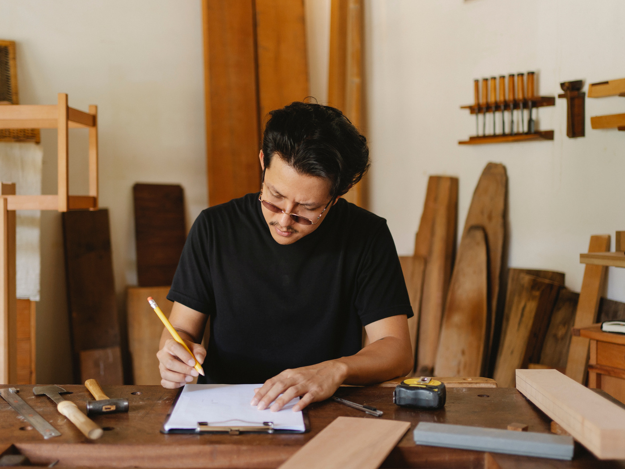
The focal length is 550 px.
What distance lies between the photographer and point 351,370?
141cm

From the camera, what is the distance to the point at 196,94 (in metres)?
3.64

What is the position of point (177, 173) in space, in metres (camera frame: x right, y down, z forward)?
(-0.88, -0.40, 3.60)

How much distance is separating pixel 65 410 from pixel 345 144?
940 millimetres

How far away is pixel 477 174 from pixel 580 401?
242cm

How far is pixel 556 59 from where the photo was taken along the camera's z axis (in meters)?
3.00

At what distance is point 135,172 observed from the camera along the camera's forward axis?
3.45 m

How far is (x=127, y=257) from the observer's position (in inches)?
135

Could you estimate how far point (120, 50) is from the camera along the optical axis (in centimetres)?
338

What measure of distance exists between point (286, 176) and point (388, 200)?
2471mm

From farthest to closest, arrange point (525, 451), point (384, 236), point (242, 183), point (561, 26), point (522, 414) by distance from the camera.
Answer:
point (242, 183)
point (561, 26)
point (384, 236)
point (522, 414)
point (525, 451)

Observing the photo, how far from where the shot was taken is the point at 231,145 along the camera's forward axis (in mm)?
3560

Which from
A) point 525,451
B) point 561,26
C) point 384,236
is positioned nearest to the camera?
point 525,451

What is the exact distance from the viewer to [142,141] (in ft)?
11.4

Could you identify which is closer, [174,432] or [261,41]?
[174,432]

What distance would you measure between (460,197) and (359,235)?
182 cm

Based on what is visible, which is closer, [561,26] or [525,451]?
[525,451]

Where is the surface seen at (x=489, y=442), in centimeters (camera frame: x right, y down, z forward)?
(33, 39, 104)

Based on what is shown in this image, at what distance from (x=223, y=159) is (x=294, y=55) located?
0.91 meters

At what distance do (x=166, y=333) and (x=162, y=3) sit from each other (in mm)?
2549

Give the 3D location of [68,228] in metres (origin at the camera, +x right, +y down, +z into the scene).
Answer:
(-1.39, -0.03, 3.11)

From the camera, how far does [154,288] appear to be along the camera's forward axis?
10.9ft
